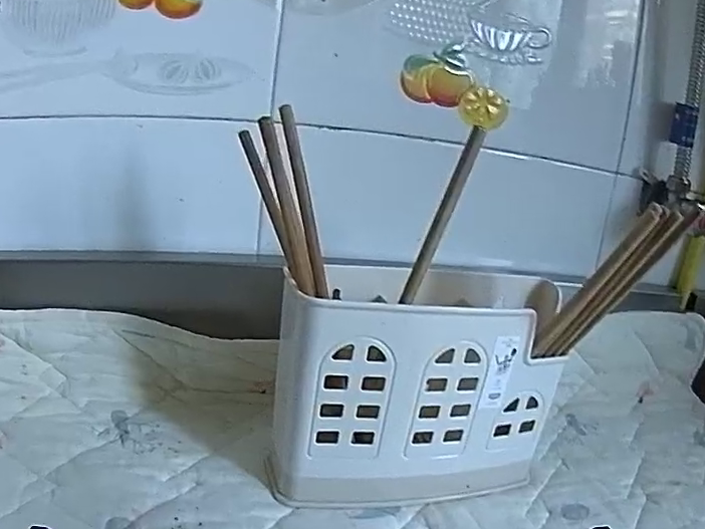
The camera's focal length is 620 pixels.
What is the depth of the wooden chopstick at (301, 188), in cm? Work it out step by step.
Physical size ≈ 10.8 cm
Opposite edges: (285, 105), (322, 297)
Size in pixels = √((322 - 285)² + (297 - 105)²) = 196 px
Distance from the camera = focal length × physical size / size in pixels = 620 × 10.8 / 196 = 34.2 cm
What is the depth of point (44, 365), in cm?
45.2
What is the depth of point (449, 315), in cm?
34.9
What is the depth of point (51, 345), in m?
0.45
